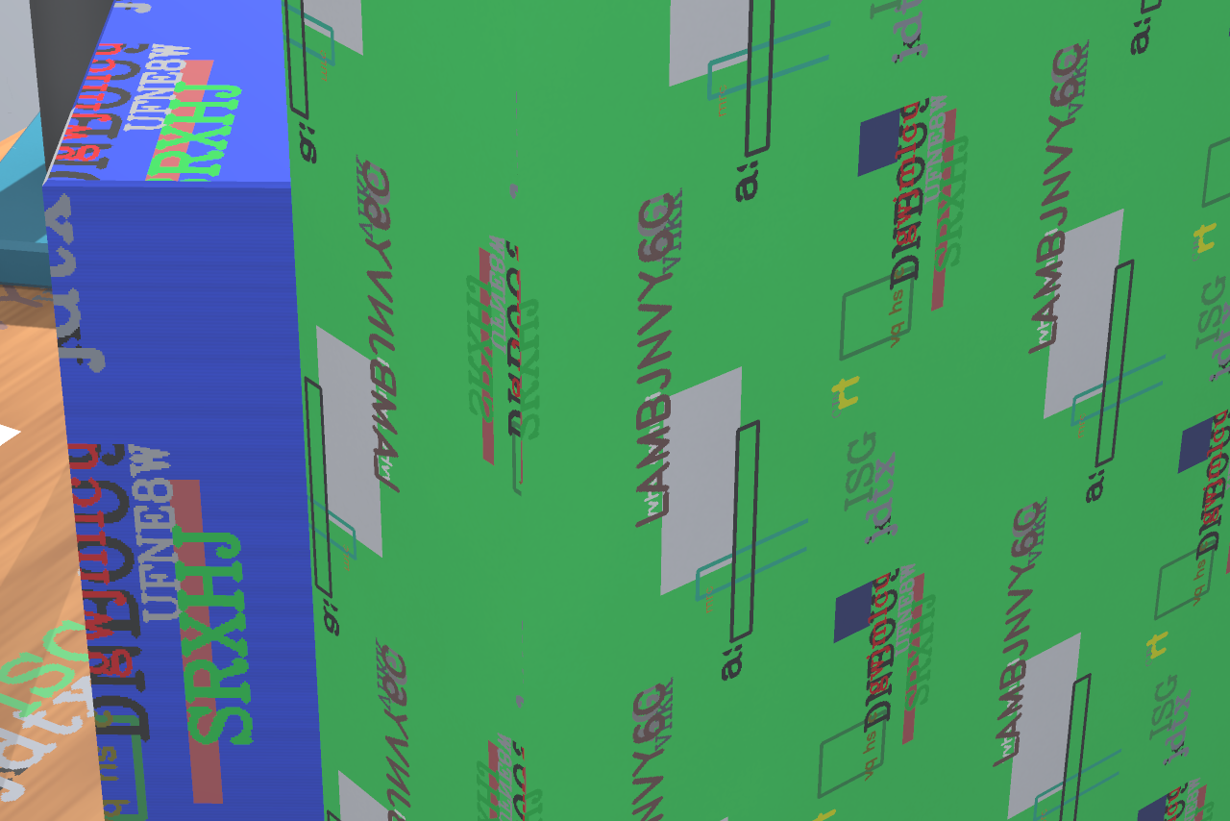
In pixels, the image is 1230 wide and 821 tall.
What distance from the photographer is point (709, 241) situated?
0.40 meters

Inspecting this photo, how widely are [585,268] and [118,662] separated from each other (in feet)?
0.61

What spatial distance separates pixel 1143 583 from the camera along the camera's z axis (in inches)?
19.94

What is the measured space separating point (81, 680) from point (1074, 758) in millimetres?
293

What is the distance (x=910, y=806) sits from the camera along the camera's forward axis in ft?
1.60

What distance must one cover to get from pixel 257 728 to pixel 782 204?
18.7 cm

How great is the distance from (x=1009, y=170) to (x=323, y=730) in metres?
0.14

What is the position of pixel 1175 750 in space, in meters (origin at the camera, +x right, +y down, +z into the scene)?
(0.099, 0.060, 0.535)

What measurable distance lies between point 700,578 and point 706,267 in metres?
0.05

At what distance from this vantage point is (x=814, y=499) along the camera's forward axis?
44.0 cm

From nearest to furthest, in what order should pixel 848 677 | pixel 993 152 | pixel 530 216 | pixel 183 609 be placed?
pixel 530 216 → pixel 993 152 → pixel 848 677 → pixel 183 609

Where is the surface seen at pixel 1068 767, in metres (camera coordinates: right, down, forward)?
(0.077, 0.061, 0.514)

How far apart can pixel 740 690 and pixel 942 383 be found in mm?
55

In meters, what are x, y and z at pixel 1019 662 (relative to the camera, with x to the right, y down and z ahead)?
(0.066, 0.041, 0.492)

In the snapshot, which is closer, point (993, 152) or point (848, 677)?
point (993, 152)

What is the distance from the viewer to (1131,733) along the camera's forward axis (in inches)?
20.60

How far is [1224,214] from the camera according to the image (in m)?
0.48

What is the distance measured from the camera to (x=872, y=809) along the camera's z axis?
481mm

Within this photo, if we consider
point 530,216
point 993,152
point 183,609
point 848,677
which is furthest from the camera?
point 183,609

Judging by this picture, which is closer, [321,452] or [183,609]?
[321,452]

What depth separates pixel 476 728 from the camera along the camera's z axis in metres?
0.43

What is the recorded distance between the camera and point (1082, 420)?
1.562 feet

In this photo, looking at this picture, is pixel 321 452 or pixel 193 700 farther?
pixel 193 700
